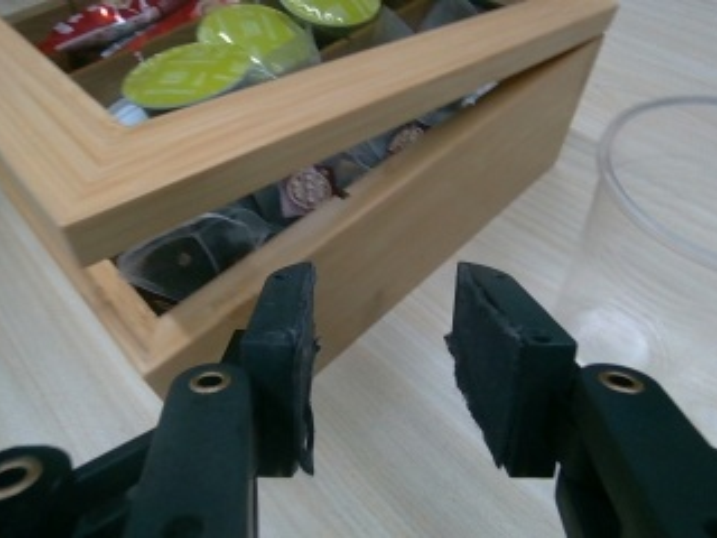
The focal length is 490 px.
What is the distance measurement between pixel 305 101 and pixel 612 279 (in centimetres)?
10.6

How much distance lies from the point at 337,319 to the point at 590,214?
92 mm

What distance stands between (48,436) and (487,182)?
208mm

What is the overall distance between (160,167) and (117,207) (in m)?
0.011

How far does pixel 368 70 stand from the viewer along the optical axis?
12.0cm

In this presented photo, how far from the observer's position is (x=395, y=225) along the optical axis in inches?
6.81

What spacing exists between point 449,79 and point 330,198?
0.050 m

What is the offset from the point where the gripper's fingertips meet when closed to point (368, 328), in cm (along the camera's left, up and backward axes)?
(0.1, -1.7, -9.9)

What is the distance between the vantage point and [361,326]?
204 millimetres

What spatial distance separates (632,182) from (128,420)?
20.2 centimetres

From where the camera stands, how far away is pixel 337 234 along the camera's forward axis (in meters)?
0.148

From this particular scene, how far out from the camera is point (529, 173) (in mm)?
251

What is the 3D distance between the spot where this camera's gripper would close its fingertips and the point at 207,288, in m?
0.050

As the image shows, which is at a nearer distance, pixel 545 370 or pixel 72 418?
pixel 545 370

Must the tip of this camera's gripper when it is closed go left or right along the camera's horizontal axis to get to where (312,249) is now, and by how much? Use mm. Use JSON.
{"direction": "left", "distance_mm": 19}

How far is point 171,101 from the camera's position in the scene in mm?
179

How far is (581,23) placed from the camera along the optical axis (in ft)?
0.617

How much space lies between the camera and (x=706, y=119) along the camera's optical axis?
15.0 cm

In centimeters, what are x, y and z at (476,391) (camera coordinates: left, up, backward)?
(-2.2, -2.3, -9.2)

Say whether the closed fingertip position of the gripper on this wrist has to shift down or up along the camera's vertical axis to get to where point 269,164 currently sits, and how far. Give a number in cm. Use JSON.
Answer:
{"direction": "up", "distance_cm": 2.8}

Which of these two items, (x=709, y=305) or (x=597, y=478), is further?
(x=709, y=305)

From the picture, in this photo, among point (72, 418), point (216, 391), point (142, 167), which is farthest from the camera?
point (72, 418)

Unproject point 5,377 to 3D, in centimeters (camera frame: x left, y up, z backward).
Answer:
(15.0, -4.6, -20.0)

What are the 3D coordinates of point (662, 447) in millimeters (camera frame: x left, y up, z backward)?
(-35, -21, -58)

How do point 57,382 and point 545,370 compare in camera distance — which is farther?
point 57,382

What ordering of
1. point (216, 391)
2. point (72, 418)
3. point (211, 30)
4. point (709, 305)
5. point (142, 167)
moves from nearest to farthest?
point (216, 391), point (142, 167), point (709, 305), point (72, 418), point (211, 30)

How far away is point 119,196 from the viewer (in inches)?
3.48
